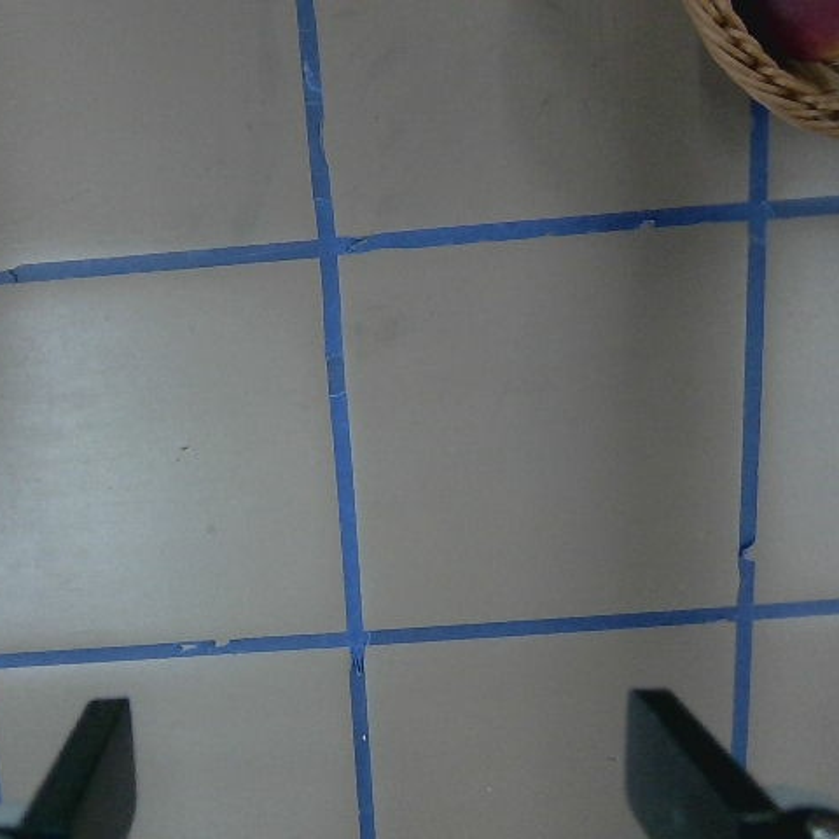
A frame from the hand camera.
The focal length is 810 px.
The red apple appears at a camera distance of 37.8 centimeters.
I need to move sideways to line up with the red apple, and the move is 21.8 centimeters right.
